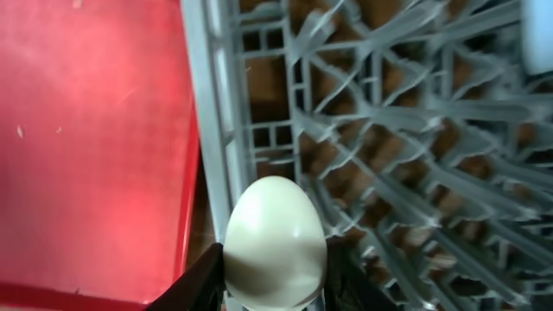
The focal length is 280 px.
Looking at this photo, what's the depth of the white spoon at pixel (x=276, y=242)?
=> 3.5 inches from the camera.
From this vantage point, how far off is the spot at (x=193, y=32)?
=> It's 4.7 inches away.
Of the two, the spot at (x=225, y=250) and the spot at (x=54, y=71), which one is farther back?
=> I think the spot at (x=54, y=71).
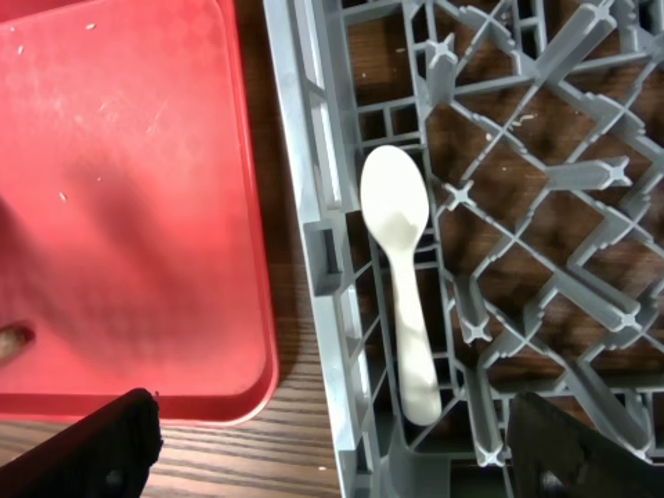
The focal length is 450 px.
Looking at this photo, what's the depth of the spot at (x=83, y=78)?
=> 11.7 inches from the camera.
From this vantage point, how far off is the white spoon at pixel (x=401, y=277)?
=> It's 9.1 inches away.
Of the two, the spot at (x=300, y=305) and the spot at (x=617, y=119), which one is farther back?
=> I think the spot at (x=300, y=305).
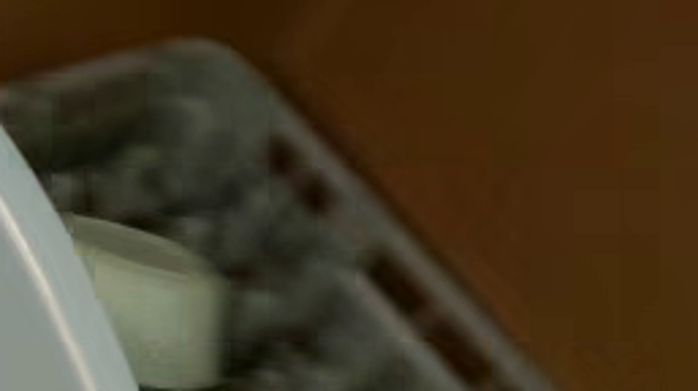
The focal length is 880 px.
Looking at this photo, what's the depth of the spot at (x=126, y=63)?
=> 20.3 inches from the camera.
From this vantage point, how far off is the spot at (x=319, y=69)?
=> It's 25.1 inches away.
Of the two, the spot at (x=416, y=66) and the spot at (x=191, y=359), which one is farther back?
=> I think the spot at (x=416, y=66).
